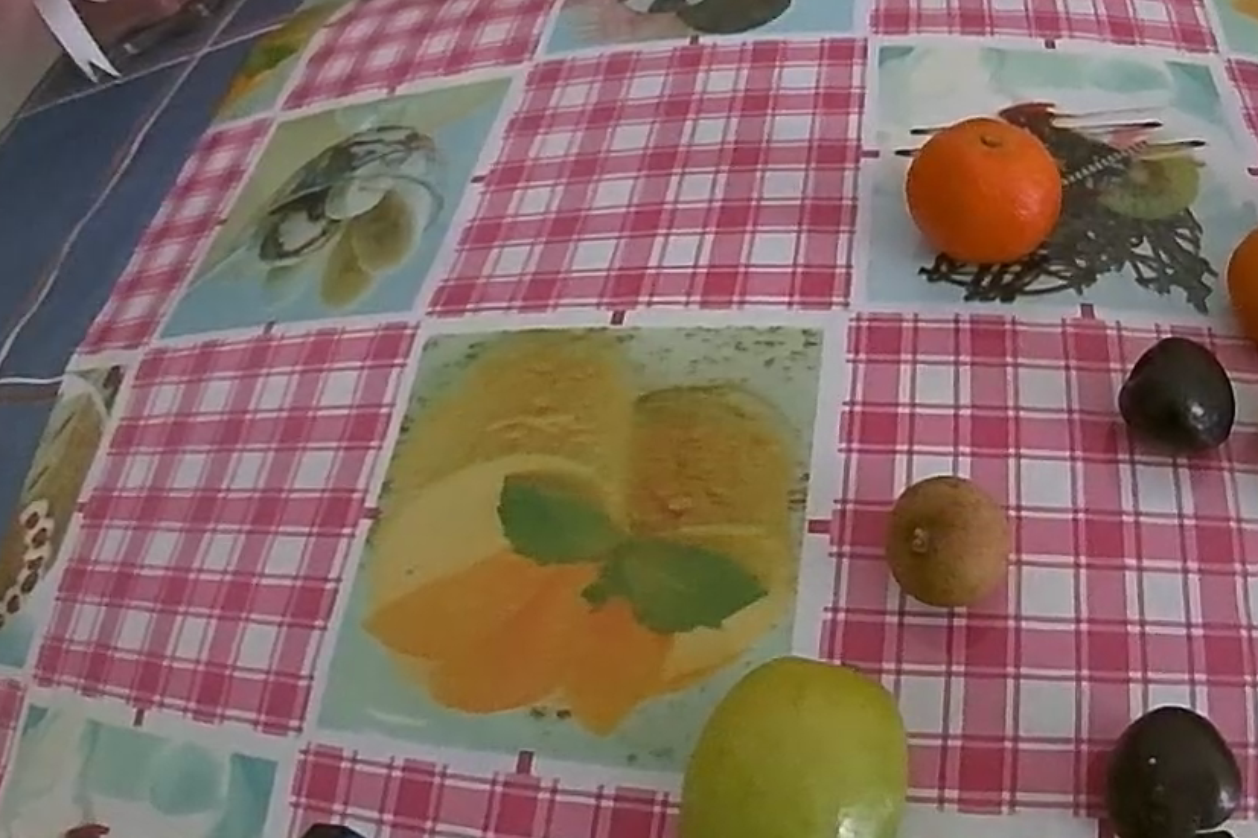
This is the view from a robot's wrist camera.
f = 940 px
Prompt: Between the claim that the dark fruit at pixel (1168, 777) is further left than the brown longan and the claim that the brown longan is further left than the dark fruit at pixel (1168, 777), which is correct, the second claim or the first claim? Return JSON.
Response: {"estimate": "the second claim"}

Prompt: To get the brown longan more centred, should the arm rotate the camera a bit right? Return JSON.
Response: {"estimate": "yes"}

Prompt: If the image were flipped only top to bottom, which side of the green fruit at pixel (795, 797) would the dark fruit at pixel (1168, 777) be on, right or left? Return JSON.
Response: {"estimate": "right"}

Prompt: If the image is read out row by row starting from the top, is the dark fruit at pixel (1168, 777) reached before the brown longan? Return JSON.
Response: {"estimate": "no"}

